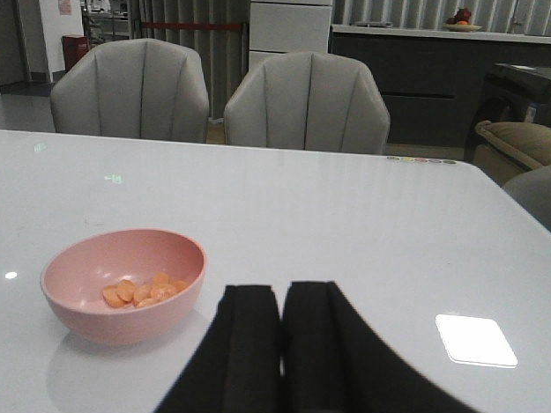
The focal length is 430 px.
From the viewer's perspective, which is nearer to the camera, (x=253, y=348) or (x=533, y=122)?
(x=253, y=348)

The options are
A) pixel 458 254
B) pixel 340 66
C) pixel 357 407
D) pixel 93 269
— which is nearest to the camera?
pixel 357 407

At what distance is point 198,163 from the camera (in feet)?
2.652

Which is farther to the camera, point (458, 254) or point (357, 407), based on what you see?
point (458, 254)

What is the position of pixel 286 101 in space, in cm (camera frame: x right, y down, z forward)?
(3.2, -31.7, 130.5)

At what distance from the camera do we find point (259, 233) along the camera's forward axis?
22.27 inches

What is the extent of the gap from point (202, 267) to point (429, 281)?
0.836 ft

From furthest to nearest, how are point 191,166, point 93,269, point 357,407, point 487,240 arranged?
point 191,166 → point 487,240 → point 93,269 → point 357,407

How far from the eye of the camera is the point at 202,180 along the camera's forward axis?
72.7 centimetres

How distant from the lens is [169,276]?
43.7 cm

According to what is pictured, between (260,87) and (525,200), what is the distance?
79.7cm

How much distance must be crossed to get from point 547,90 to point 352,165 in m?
1.151

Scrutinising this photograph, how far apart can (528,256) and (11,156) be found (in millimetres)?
846

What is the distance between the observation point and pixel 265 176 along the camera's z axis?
0.758m

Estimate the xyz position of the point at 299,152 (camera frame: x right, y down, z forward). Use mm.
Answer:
(49, -111, 895)

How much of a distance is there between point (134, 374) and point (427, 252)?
0.368 meters

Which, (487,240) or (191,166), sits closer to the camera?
(487,240)

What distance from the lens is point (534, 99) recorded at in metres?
1.628

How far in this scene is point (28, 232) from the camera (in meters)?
0.539

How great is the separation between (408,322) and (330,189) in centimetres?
33.1

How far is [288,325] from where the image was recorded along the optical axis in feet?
0.330

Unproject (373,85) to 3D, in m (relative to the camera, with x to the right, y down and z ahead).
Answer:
(0.278, -0.344, 1.236)

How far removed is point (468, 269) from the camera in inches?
20.27
